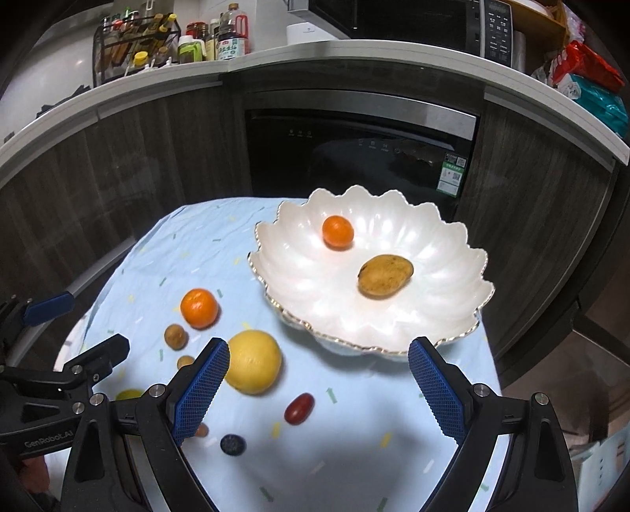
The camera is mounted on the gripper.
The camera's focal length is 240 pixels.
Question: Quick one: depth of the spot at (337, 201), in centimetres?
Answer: about 36.2 cm

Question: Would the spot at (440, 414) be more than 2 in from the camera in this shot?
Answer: yes

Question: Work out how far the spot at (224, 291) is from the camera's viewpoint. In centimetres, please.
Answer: about 29.4 cm

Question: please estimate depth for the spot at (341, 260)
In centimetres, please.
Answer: about 33.1 cm

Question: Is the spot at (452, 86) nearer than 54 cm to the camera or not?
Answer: yes

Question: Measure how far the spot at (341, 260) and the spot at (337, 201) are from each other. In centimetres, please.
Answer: about 9.7 cm

